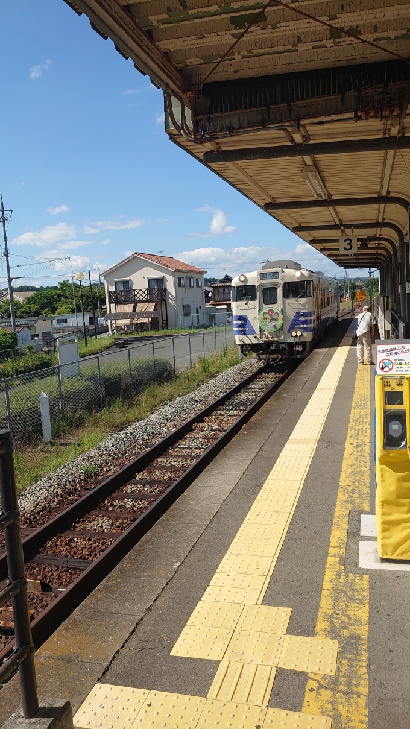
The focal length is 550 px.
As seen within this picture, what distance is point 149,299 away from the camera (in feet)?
170

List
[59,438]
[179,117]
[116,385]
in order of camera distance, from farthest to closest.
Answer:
[116,385], [59,438], [179,117]

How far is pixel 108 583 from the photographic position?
4.52m

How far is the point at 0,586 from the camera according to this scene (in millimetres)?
5621

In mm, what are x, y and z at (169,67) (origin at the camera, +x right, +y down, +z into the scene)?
(-406, -3356, 6250)

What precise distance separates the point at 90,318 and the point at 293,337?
2190 inches

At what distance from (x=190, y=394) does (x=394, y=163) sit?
8052 mm

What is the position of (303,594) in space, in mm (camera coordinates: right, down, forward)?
(716, 1668, 4012)

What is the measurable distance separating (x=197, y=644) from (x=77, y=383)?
1060 centimetres

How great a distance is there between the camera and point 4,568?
226 inches

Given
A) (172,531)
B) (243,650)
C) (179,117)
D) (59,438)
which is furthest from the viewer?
(59,438)

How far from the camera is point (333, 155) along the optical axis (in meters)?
8.96

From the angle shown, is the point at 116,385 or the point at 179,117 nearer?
the point at 179,117

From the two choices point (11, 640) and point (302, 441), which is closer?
point (11, 640)

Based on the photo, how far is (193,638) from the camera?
3.60m

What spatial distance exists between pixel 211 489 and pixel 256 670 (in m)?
3.43

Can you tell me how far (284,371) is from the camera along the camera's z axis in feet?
59.0

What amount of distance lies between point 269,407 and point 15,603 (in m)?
9.11

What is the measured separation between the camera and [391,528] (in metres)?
4.27

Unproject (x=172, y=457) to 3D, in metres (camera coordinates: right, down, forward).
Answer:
(-0.54, 1.55, 9.16)

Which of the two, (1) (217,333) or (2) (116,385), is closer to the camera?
(2) (116,385)

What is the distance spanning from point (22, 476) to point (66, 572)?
3.74m

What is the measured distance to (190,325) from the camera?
54000mm
